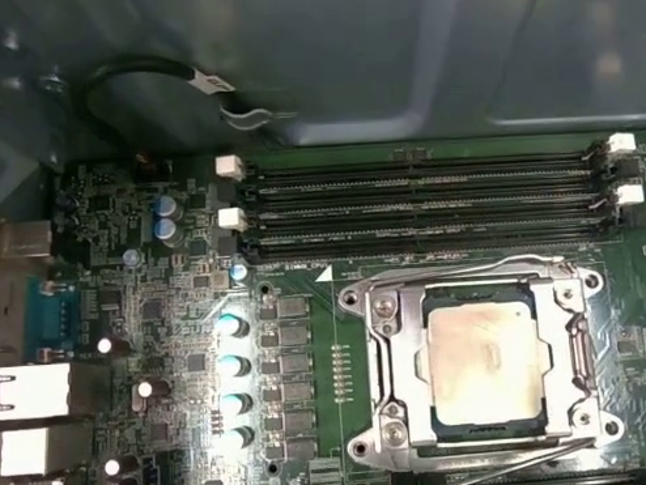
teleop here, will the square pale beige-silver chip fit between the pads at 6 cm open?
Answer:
Yep
